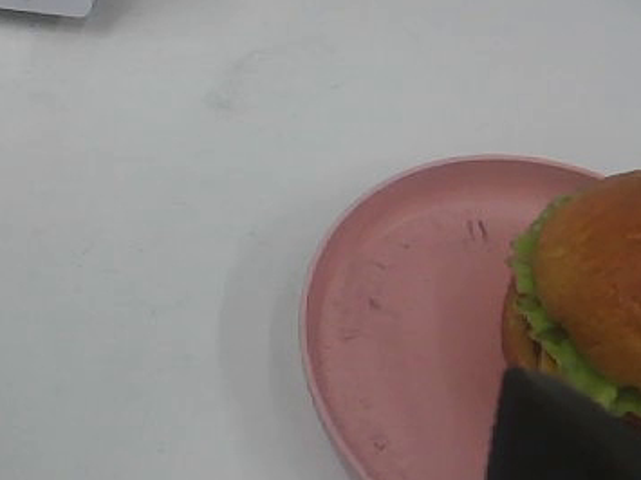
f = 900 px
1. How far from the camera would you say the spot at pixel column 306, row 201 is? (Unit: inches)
18.2
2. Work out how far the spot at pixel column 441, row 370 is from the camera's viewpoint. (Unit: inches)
16.0
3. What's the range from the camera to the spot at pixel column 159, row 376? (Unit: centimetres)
39.1
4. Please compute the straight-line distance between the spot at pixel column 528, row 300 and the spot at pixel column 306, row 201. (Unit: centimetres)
13.5
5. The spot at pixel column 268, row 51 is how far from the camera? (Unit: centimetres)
52.9
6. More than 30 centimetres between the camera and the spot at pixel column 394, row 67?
yes
